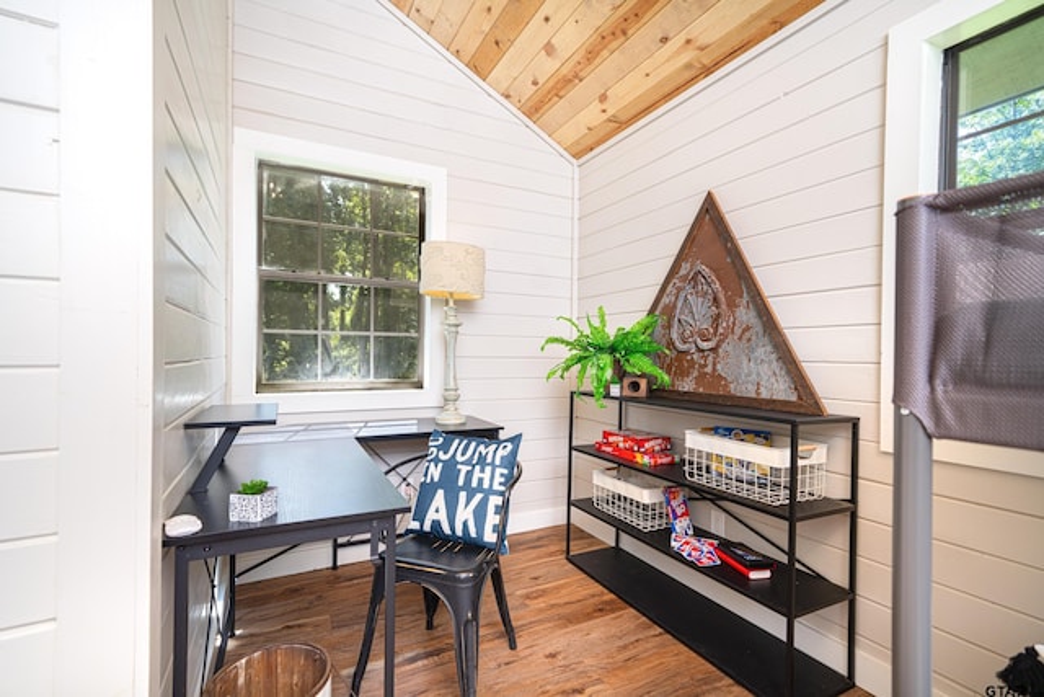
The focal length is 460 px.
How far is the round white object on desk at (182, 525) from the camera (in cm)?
103.9
